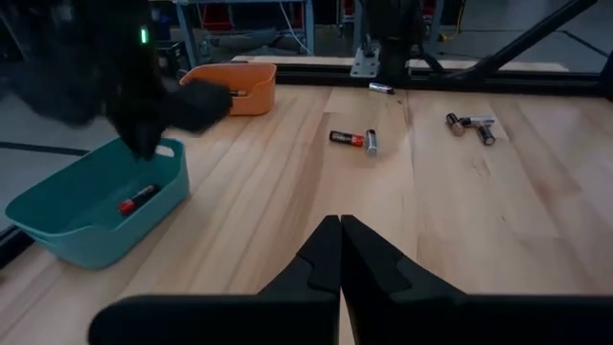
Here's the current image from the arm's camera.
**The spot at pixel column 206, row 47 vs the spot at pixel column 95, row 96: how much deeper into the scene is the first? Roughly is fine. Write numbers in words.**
Three thousand two hundred forty-six millimetres

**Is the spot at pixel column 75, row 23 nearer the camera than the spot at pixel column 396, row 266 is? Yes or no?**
No

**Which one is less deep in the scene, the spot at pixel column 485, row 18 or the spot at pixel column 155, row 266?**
The spot at pixel column 155, row 266

